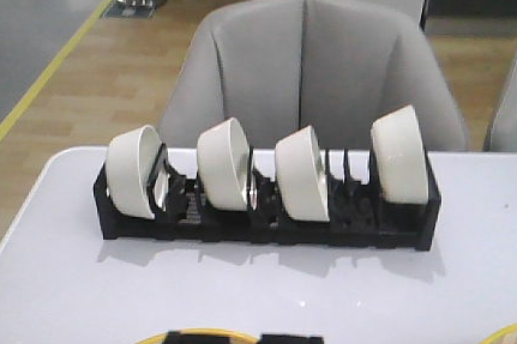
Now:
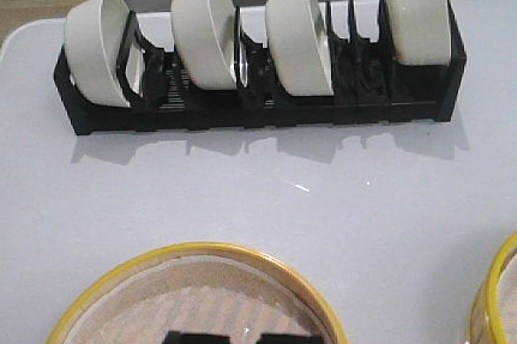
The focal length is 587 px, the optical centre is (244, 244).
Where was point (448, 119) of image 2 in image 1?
[427, 249]
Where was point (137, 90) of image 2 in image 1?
[161, 206]
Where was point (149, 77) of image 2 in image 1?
[171, 196]
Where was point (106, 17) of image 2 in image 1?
[142, 145]
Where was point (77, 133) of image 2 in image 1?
[105, 237]
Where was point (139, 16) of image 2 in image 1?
[169, 149]
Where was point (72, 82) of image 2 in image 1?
[107, 194]
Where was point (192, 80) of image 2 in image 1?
[209, 201]
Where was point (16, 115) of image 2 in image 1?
[52, 220]
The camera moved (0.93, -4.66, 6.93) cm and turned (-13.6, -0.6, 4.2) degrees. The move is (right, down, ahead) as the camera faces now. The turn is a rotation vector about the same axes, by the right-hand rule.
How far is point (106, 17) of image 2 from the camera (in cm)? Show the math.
Same point in image 1: (142, 145)
Lens distortion: small
Without the rotation = (142, 145) rotated by (13.6, 0.6, -4.2) degrees = (129, 2)
Disparity in x = 129 - 106 = 23 px
Pixels from centre = 129 - 244 = -115 px
Depth = (focal length * move right - pixels from centre * move ahead) / disparity = (587 * 0.93 - (-115) * 6.93) / 23 = (545.91 - (-796.95)) / 23 = 1342.86 / 23 = 58.4 cm
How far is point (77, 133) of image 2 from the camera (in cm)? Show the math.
Same point in image 1: (105, 237)
Lens distortion: small
Without the rotation = (105, 237) rotated by (13.6, 0.6, -4.2) degrees = (102, 105)
Disparity in y = 105 - 133 = -28 px
Pixels from centre = 105 - 244 = -139 px
Depth = (focal length * move down - pixels from centre * move ahead) / disparity = (587 * (-4.66) - (-139) * 6.93) / (-28) = (-2735.42 - (-963.27)) / (-28) = -1772.15 / (-28) = 63.3 cm
